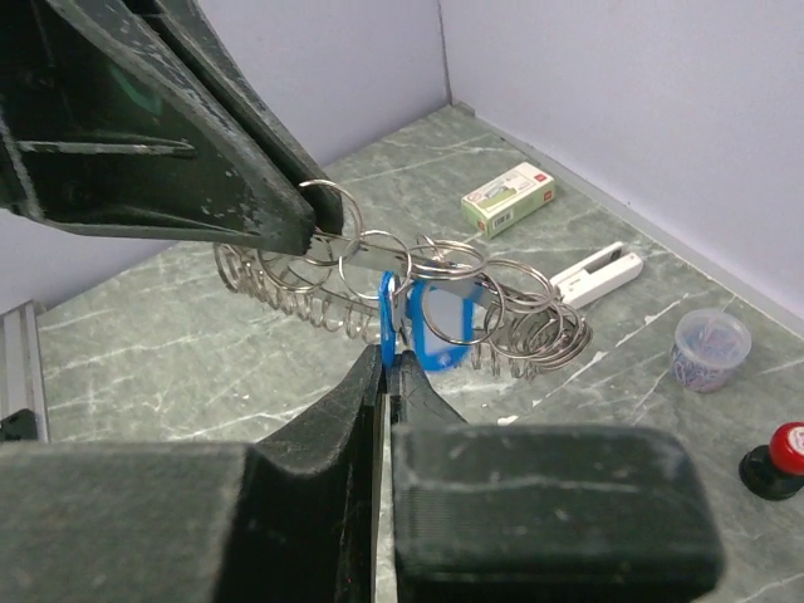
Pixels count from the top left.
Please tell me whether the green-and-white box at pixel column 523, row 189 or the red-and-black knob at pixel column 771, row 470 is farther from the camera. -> green-and-white box
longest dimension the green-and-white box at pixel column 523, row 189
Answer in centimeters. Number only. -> 11.8
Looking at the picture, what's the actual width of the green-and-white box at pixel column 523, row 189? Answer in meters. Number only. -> 0.061
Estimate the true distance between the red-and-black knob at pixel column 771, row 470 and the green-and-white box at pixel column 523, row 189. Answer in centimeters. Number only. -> 39.2
